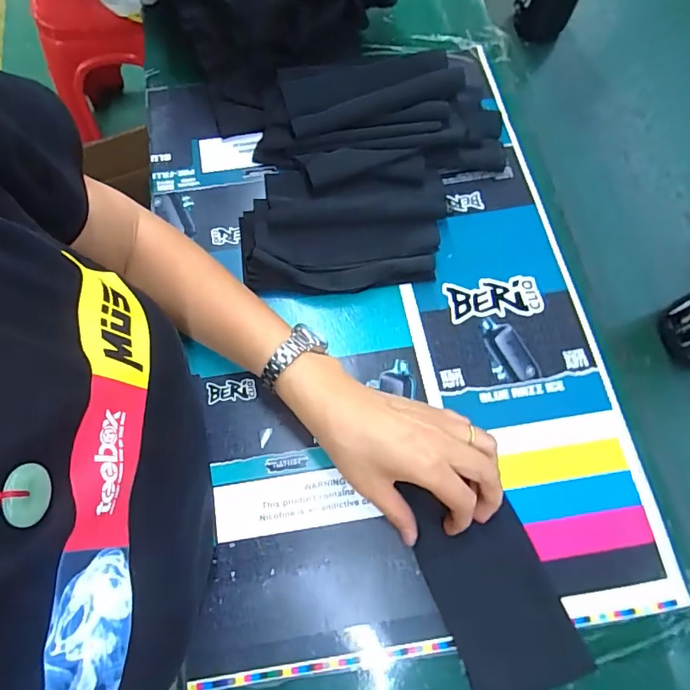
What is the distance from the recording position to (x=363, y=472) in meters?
0.335

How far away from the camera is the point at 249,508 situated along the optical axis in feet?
1.217

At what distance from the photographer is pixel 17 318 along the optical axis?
177mm

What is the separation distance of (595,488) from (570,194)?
0.286 m

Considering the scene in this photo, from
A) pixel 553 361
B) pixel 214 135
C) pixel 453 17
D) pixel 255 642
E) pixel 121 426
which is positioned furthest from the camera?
pixel 453 17

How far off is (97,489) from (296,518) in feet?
0.673

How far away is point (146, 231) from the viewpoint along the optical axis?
1.129 feet

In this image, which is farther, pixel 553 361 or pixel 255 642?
pixel 553 361

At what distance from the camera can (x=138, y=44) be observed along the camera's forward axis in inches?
35.10

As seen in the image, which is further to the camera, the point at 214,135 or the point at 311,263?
the point at 214,135

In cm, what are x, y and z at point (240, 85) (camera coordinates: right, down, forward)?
(-10.8, -26.5, 46.6)

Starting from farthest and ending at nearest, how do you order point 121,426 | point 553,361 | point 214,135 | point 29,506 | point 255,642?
point 214,135, point 553,361, point 255,642, point 121,426, point 29,506

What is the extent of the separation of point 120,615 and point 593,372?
0.394 m

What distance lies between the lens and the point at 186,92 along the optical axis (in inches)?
19.11

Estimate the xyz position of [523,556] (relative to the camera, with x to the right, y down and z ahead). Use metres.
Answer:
(0.133, 0.160, 0.379)

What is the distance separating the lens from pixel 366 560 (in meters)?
0.369

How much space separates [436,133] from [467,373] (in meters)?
0.228

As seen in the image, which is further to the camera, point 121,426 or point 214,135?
point 214,135

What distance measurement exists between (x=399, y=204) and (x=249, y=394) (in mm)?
222

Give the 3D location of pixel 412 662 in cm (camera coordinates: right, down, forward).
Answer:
(4.7, 22.8, 35.2)

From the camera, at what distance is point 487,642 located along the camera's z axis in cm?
35.9

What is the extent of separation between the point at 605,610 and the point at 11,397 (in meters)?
0.413

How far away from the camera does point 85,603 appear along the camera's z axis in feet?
0.599
